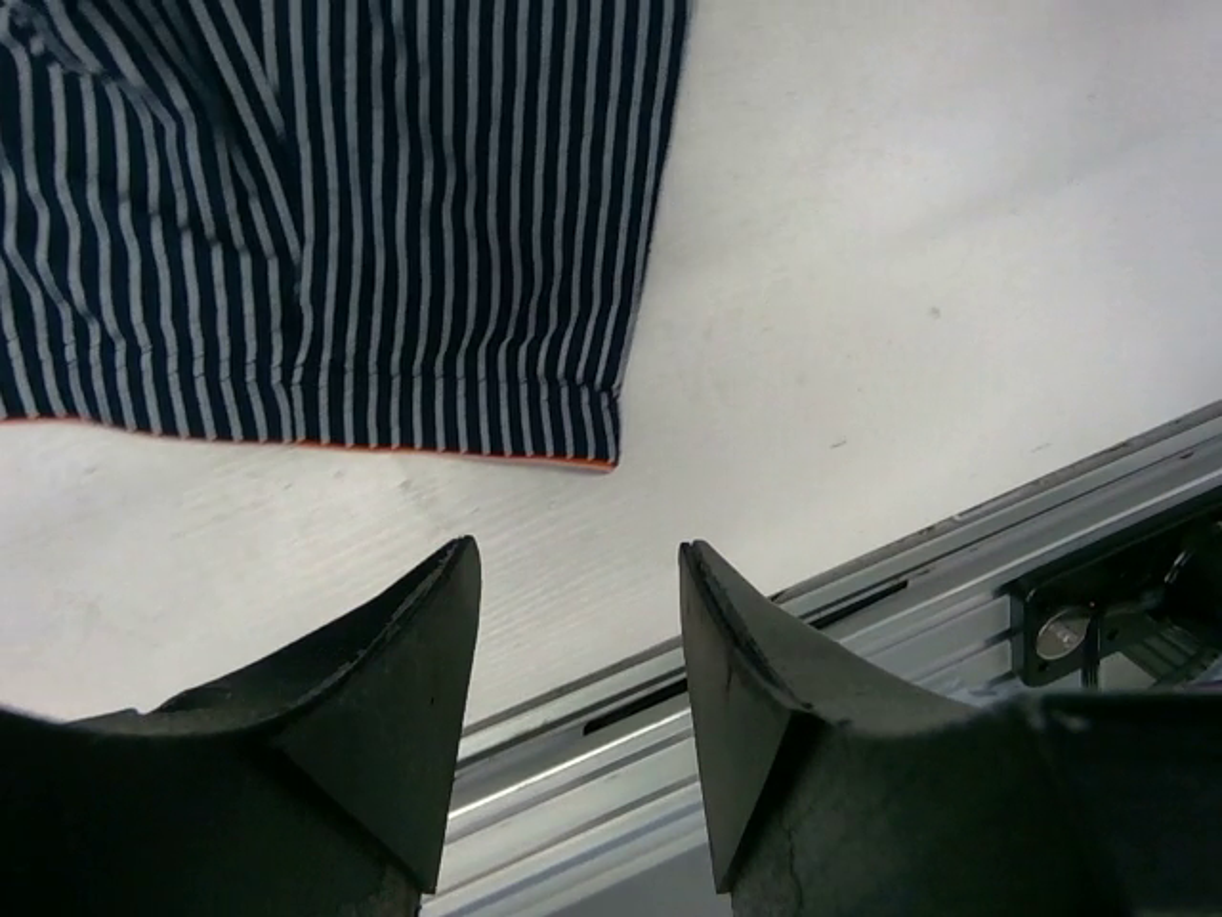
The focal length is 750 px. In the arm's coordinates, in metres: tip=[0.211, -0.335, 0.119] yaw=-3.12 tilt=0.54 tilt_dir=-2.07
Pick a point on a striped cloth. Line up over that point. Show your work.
Striped cloth: at (298, 220)
Going straight down, the gripper lands at: (506, 396)
Gap right in the picture ≈ -0.054 m
Gap up in the picture ≈ 0.055 m
Picture right, in the arm's axes = (cos(yaw), sin(yaw)) = (cos(-3.12), sin(-3.12)) = (-1.000, -0.022)
Picture up, in the arm's axes = (-sin(yaw), cos(yaw)) = (0.022, -1.000)
Move = gap right × picture right + gap up × picture up = -0.054 × (-1.000, -0.022) + 0.055 × (0.022, -1.000) = (0.055, -0.054) m
New position = tip + move = (0.211, -0.335) + (0.055, -0.054) = (0.266, -0.389) m
Distance to move = √(0.055² + (-0.054)²) = 0.077 m
Lined up to begin with (within 0.02 m)? 0.077 ≥ 0.02, so no
